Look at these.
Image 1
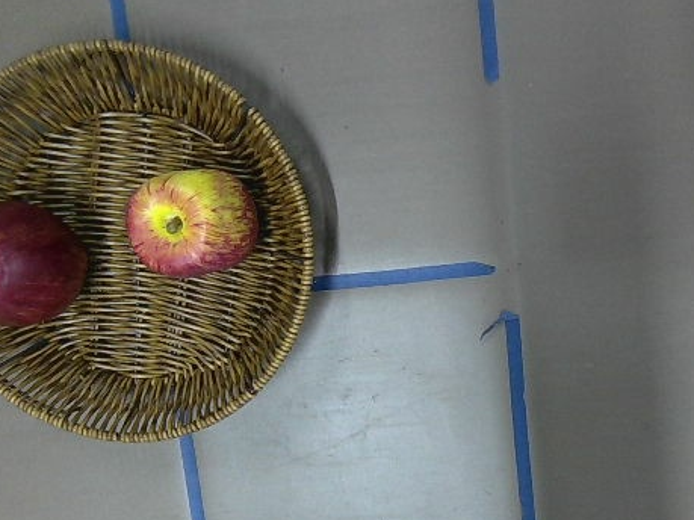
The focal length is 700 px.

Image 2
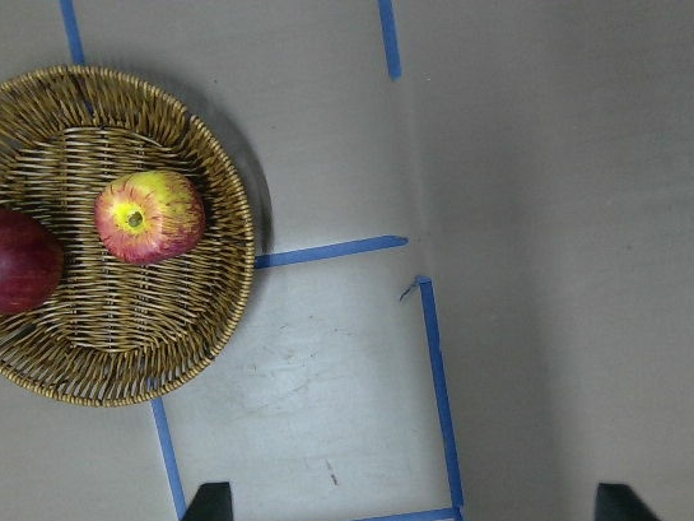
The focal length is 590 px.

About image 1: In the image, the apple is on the left.
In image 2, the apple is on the left.
